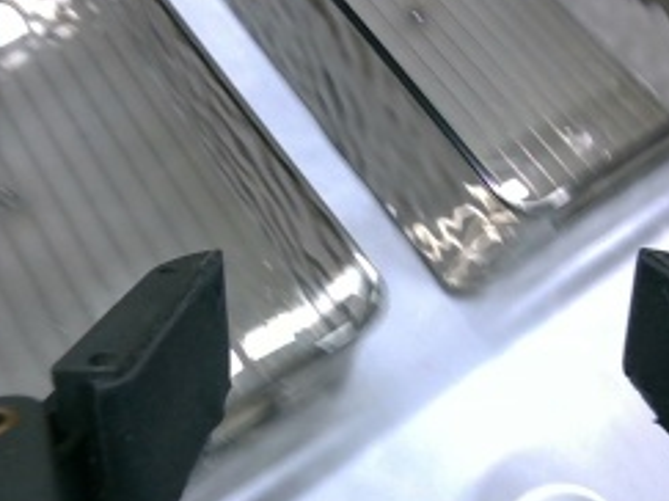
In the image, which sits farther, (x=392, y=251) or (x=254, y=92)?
(x=254, y=92)

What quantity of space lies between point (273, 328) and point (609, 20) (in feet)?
0.716

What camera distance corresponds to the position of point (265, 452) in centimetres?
20.6

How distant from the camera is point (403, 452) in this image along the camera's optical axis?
0.208m

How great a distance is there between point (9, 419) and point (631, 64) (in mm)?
301

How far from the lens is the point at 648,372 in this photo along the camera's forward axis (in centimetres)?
9.1

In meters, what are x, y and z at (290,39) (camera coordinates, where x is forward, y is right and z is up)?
(0.241, -0.017, 0.085)

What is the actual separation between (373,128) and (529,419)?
121mm

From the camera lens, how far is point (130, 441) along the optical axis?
0.068m

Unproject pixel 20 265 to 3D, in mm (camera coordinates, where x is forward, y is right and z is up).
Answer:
(228, -114, -6)

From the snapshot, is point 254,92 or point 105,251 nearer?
point 105,251

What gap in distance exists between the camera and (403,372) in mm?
220

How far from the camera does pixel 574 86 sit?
0.911ft

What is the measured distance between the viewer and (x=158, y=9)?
0.636 feet

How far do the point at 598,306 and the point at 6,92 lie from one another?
260 millimetres

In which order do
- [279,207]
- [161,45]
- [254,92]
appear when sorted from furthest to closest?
[254,92]
[161,45]
[279,207]

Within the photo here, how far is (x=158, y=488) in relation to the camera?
0.074 m

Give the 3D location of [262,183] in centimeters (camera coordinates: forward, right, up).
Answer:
(19.7, -2.3, 2.2)

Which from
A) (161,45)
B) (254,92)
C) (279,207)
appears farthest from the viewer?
(254,92)

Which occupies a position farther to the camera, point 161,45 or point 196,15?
point 196,15

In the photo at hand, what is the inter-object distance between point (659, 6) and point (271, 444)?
0.807 ft

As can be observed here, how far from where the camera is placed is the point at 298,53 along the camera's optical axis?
241 millimetres

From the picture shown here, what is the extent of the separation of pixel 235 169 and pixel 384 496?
126mm
